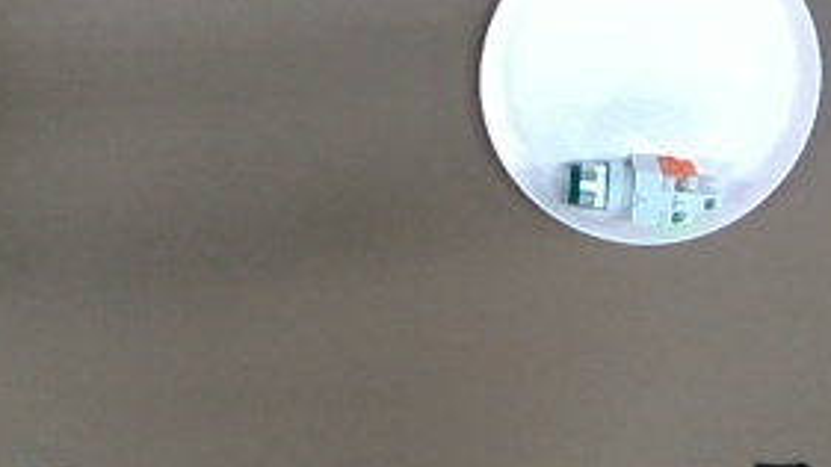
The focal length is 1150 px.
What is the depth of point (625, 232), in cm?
63.7
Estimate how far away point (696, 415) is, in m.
0.675
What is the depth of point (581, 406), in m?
0.676
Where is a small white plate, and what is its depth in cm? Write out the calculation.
Position in the image: (652, 31)
Edges: (480, 78), (820, 78)
Span in pixels = 820 - 480 = 340 px
Physical span: about 18.6 cm
Depth = focal length * physical span / span in pixels = 1150 * 18.6 / 340 = 62.9 cm
